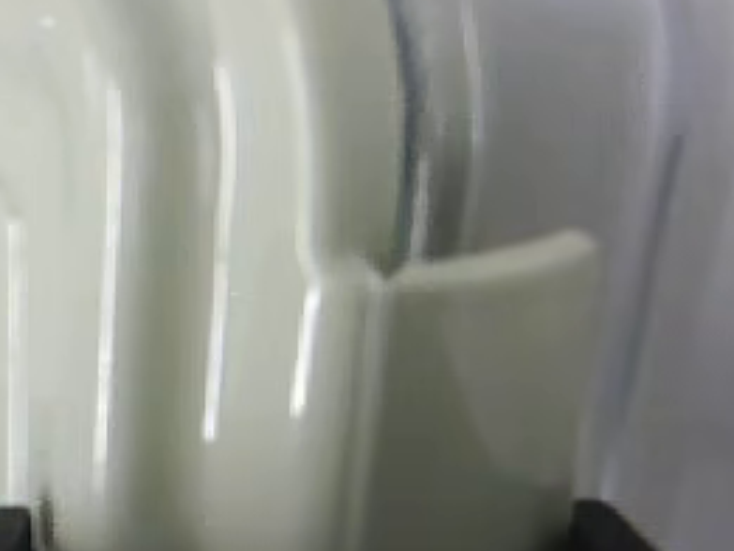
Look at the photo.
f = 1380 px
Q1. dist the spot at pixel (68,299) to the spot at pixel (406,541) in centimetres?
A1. Somewhere around 3 centimetres.

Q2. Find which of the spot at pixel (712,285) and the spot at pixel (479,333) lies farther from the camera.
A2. The spot at pixel (712,285) is more distant.

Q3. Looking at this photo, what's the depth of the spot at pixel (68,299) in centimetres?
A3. 10 centimetres, roughly.

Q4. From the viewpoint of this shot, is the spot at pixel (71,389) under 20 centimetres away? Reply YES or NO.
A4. YES

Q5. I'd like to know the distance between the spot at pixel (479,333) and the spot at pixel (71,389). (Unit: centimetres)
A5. 3 centimetres or so.

